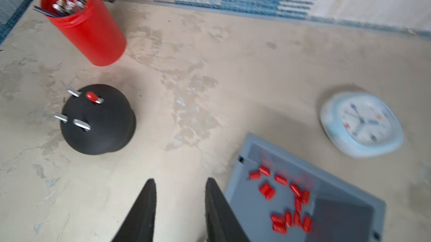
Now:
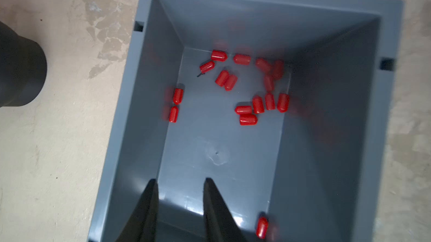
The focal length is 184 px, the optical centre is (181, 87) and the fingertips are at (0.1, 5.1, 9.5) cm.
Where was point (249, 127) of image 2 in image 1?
[279, 235]
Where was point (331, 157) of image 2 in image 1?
out of view
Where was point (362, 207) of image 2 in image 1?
out of view
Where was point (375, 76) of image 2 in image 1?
[370, 241]
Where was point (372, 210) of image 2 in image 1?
out of view
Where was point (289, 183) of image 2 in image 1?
out of view
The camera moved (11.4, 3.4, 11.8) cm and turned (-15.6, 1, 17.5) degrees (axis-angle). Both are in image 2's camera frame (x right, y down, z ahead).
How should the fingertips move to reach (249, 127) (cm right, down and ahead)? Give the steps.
In image 1: (279, 235)
Lens distortion: small
Without the rotation = (279, 235) rotated by (15.6, -1, -17.5) degrees = (289, 137)
Shift in x = 289 - 249 = 40 px
Pixels from centre = 289 - 181 = 108 px
Depth = (focal length * move right - pixels from centre * move ahead) / shift = (184 * 11.4 - 108 * 11.8) / 40 = (2097.6 - 1274.4) / 40 = 823.2 / 40 = 20.6 cm
Right of the camera ~ 7.6 cm
Down from the camera ~ 4.3 cm
From the fingertips = (right, down, depth) - fingertips = (7.6, 4.3, 20.6) - (0.1, 5.1, 9.5) = (7.5, -0.8, 11.1) cm
If I closed now, would that point be between the fingertips? no
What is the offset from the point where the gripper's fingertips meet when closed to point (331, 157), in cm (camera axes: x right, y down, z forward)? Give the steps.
In image 1: out of view, so can't triangulate
Estimated depth ~ 12.1 cm
Right of the camera ~ 9.9 cm
Down from the camera ~ 4.3 cm
From the fingertips = (right, down, depth) - fingertips = (9.9, 4.3, 12.1) - (0.1, 5.1, 9.5) = (9.8, -0.8, 2.6) cm
If I closed now, would that point be between the fingertips? no
